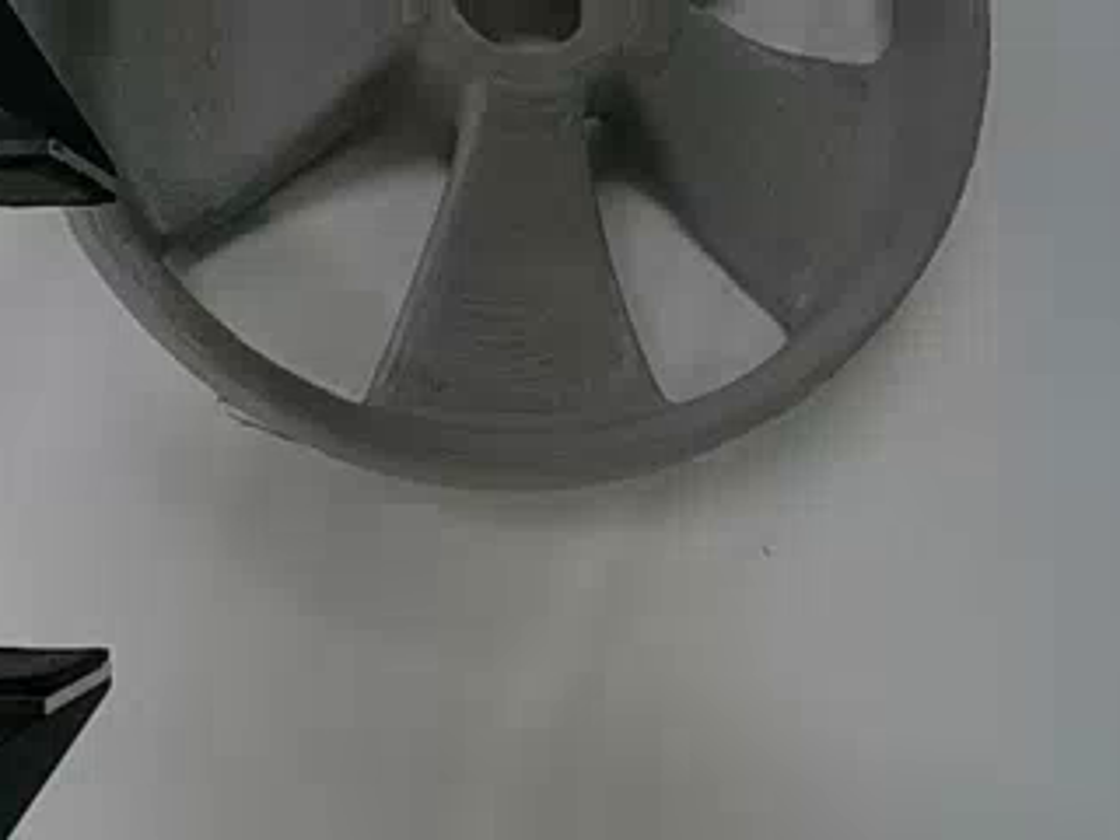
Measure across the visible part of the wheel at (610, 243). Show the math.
Physical size ≈ 24.3 cm
Edge pixels: (82, 243), (936, 243)
Apparent size = 936 - 82 = 854 px
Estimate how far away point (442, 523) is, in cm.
24.6
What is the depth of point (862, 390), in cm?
26.2
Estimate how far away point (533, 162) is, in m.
0.23
